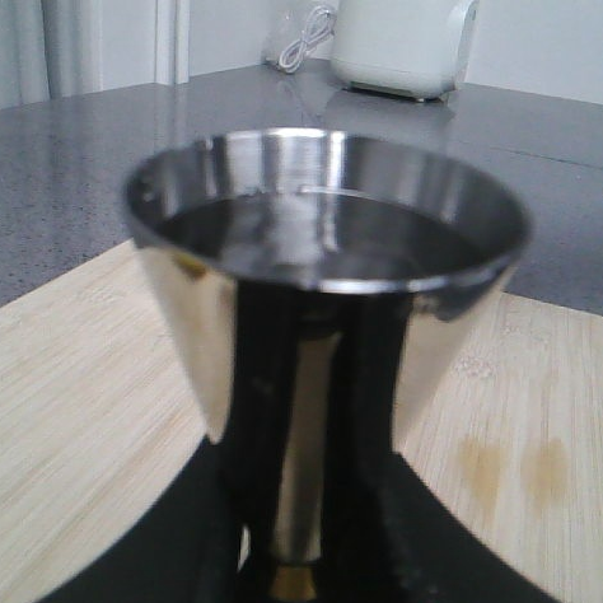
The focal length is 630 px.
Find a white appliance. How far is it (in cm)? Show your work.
Pixel: (402, 47)
Opposite edges: (333, 49), (468, 49)
Size in pixels = 468 - 333 = 135 px
Real size ~ 20.9 cm
Distance from the camera = focal length * real size / size in pixels = 630 * 20.9 / 135 = 97.5 cm
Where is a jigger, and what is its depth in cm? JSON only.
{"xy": [323, 266], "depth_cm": 10.6}
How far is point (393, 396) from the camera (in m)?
0.070
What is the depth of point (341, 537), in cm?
7.6
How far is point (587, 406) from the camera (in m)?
0.247
